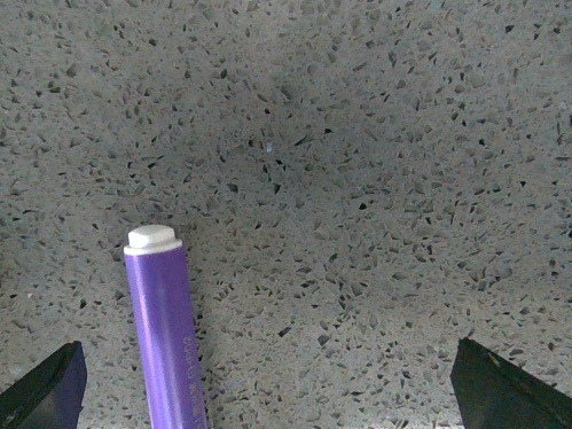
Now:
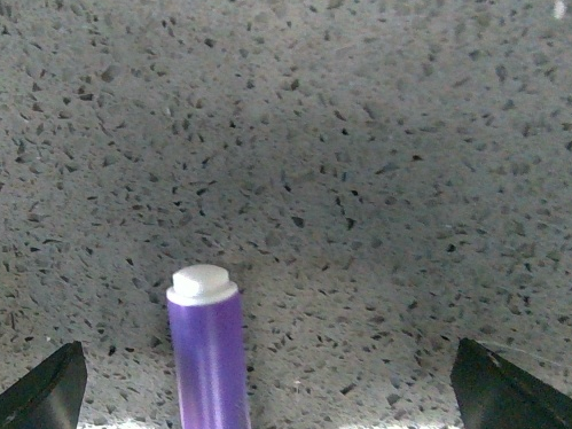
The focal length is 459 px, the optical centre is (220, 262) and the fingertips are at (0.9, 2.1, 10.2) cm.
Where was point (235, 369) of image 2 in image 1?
[182, 309]
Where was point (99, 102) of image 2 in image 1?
[65, 94]
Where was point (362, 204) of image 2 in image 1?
[285, 171]
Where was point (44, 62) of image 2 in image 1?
[19, 62]
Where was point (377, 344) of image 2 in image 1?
[306, 292]
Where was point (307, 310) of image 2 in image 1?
[245, 263]
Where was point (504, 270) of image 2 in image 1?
[408, 223]
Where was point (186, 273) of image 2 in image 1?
[138, 230]
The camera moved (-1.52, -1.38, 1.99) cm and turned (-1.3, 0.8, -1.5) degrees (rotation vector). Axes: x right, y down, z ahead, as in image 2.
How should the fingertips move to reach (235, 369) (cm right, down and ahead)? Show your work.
Same point in image 1: (182, 309)
Lens distortion: small
Without the rotation = (182, 309) rotated by (1.3, -0.8, 1.5) degrees = (175, 297)
Parallax in y = 297 - 369 = -72 px
Pixels from centre = 297 - 262 = 35 px
Depth = (focal length * move down - pixels from centre * move ahead) / parallax = (459 * (-1.38) - 35 * 1.99) / (-72) = (-633.42 - 69.65) / (-72) = -703.07 / (-72) = 9.8 cm
Right of the camera = (x - centre x) * depth / focal length = (235 - 220) * 9.8 / 459 = 0.3 cm
Down from the camera = (y - centre y) * depth / focal length = (369 - 262) * 9.8 / 459 = 2.3 cm
Offset = (right, down, depth) - fingertips = (0.3, 2.3, 9.8) - (0.9, 2.1, 10.2) = (-0.6, 0.2, -0.4) cm
Between the fingers? yes
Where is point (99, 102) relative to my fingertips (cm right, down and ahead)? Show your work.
Same point in image 1: (65, 94)
Lens distortion: small
Without the rotation = (65, 94) rotated by (1.3, -0.8, 1.5) degrees = (61, 77)
Parallax in x = 61 - 99 = -38 px
Pixels from centre = 61 - 220 = -159 px
Depth = (focal length * move right - pixels from centre * move ahead) / parallax = (459 * (-1.52) - (-159) * 1.99) / (-38) = (-697.68 - (-316.41)) / (-38) = -381.27 / (-38) = 10.0 cm
Right of the camera = (x - centre x) * depth / focal length = (99 - 220) * 10.0 / 459 = -2.6 cm
Down from the camera = (y - centre y) * depth / focal length = (102 - 262) * 10.0 / 459 = -3.5 cm
Offset = (right, down, depth) - fingertips = (-2.6, -3.5, 10.0) - (0.9, 2.1, 10.2) = (-3.5, -5.6, -0.2) cm
Between the fingers? no
